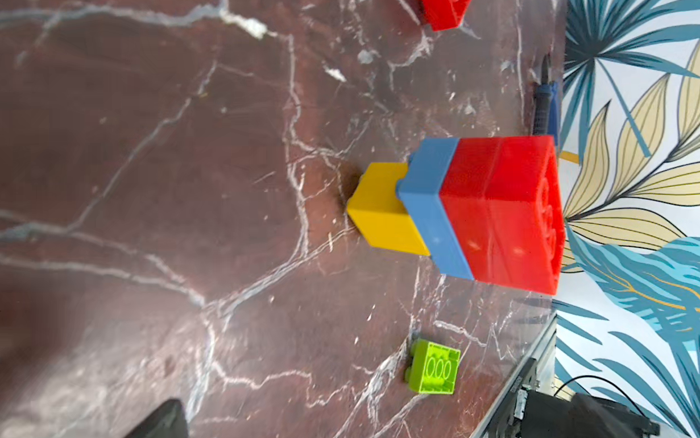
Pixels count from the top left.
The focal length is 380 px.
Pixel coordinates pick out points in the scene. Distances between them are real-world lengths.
The point at (535,235) and the point at (447,408) sit about 24.8 centimetres from each other.
Given the point at (189,113) and the point at (447,408), the farther one from the lens is the point at (447,408).
The point at (276,84) appears at a camera distance of 16.2 centimetres.
The real-world distance between the point at (609,344) and the point at (495,182) is approximately 75.5 centimetres.
Measured point to point, the point at (276,84) and the point at (189,113) are 4.1 centimetres apart.
Of the pair the point at (169,170) and the point at (609,344), the one farther out is the point at (609,344).
